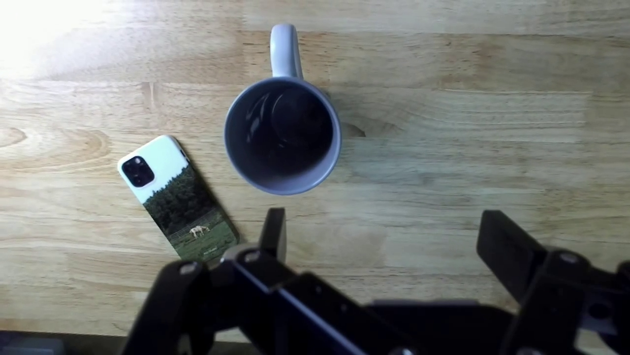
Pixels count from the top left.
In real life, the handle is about 0.04 m long.
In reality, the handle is 0.02 m wide.
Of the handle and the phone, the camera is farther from the phone.
